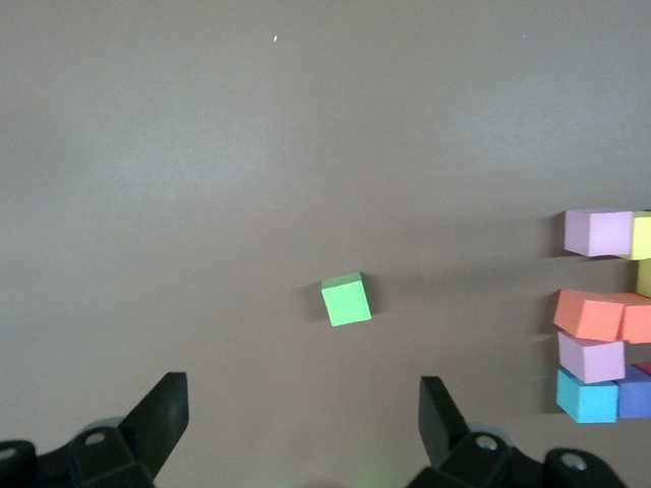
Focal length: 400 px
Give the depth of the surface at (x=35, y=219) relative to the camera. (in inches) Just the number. 24
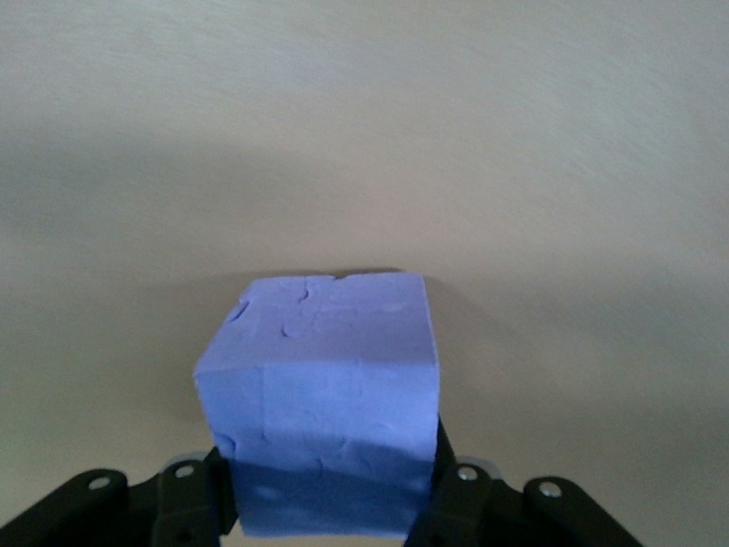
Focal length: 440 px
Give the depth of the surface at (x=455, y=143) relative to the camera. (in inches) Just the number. 6
